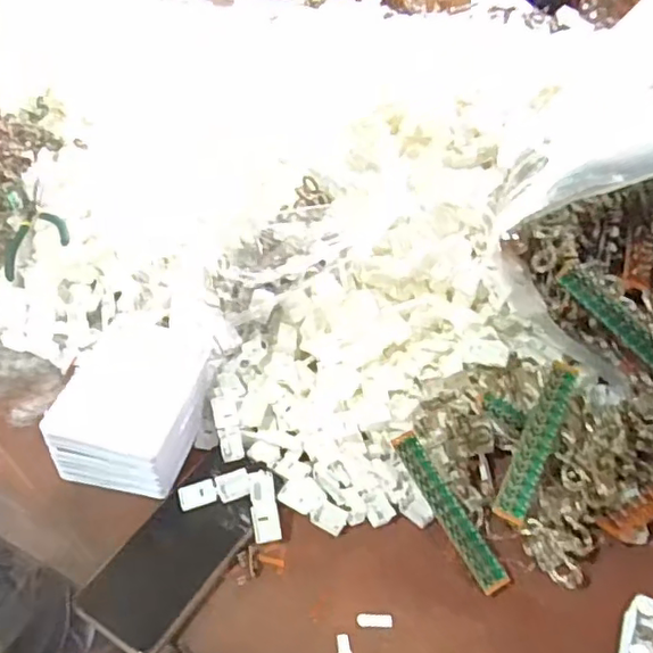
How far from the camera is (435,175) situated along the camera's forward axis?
2.229ft

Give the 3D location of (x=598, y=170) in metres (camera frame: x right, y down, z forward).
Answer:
(0.218, -0.125, 0.530)

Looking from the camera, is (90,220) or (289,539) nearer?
(289,539)

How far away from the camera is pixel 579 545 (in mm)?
487

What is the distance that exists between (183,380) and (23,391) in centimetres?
19.4

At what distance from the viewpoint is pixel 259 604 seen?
474mm

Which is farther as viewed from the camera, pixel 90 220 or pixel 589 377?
pixel 90 220

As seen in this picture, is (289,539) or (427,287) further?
(427,287)

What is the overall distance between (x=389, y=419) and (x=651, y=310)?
9.30 inches

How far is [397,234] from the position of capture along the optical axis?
0.623 m

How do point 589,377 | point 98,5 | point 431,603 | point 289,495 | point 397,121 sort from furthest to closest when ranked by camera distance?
point 98,5 > point 397,121 > point 589,377 > point 289,495 > point 431,603

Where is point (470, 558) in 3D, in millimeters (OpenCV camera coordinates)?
(104, 167, 476)

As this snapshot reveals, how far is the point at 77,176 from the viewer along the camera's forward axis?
0.771 meters

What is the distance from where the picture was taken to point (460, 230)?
2.108 ft

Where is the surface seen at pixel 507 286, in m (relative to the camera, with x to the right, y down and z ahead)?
(0.162, -0.036, 0.590)

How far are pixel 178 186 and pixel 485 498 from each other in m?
0.488

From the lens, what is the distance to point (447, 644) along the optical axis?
0.452 meters

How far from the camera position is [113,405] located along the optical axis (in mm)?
534

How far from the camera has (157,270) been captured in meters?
0.729

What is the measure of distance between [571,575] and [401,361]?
206 millimetres

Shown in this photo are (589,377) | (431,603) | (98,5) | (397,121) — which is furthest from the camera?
(98,5)

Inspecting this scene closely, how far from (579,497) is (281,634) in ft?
0.777

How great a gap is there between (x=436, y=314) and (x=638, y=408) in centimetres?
18.4
